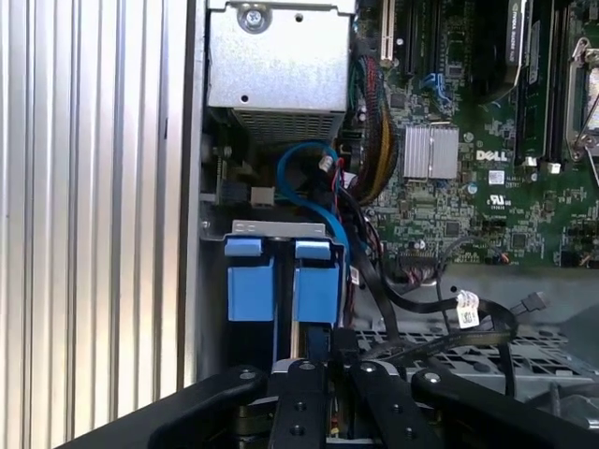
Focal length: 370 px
Tell me the distance between the camera and the black connector located at (343, 340). Reply in plain English. -> The camera is separated from the black connector located at (343, 340) by 146mm.
Camera-to-point at (542, 402) range? Reply in plain English. -> Relative to the camera, the point at (542, 402) sits at a depth of 214mm.
What distance separates the point at (135, 84) from the camera? Reply in plain English. -> The point at (135, 84) is at a depth of 335mm.
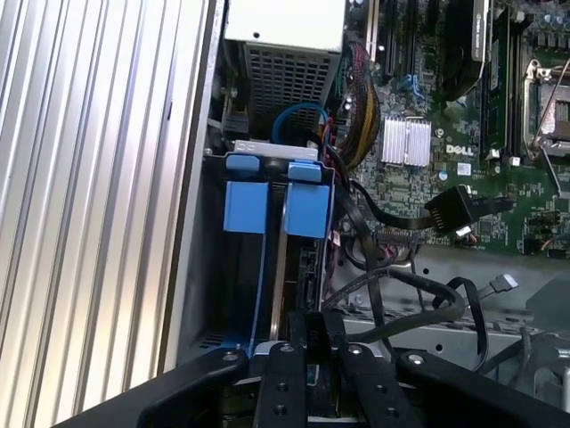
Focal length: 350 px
Tell me the distance between the camera and the green motherboard located at (419, 178). Reply in plain English. -> The camera is separated from the green motherboard located at (419, 178) by 326mm.
Camera-to-small silver-tipped plug located at (504, 283) range? Reply in plain English. -> Relative to the camera, the small silver-tipped plug located at (504, 283) sits at a depth of 308mm.
What distance separates the broad flat plug located at (455, 209) from the camera? Reply in plain English. -> The broad flat plug located at (455, 209) is at a depth of 122mm.
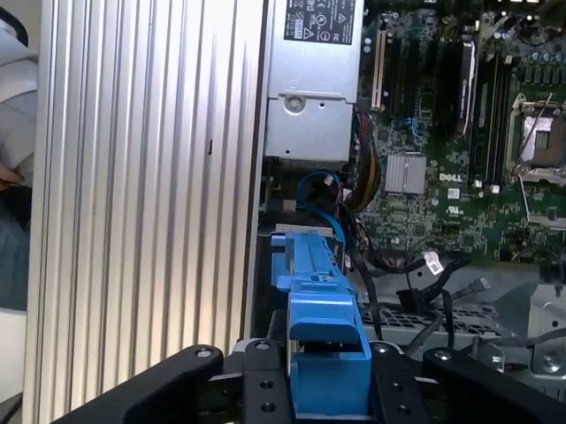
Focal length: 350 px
Tell me the distance between the camera and the blue carrier located at (322, 327). Reply in plain English. -> The camera is separated from the blue carrier located at (322, 327) by 102mm.
Camera-to-point at (384, 185) range? Reply in plain English. -> Relative to the camera, the point at (384, 185) sits at a depth of 399mm.
What distance separates the point at (240, 49) from the camera? Reply in plain English. -> The point at (240, 49) is at a depth of 430mm.
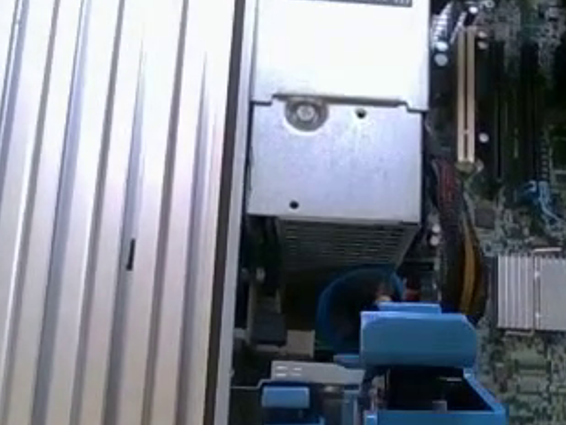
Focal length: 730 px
Tell me the distance between the camera and the point at (87, 277). Reply in plain English. -> The camera is separated from the point at (87, 277) by 434mm.
Camera-to-point at (134, 306) range? Reply in plain English. -> Relative to the camera, the point at (134, 306) sits at a depth of 428mm.
What distance separates the point at (250, 88) from the camera? Reply in plain English. -> The point at (250, 88) is at a depth of 273mm.
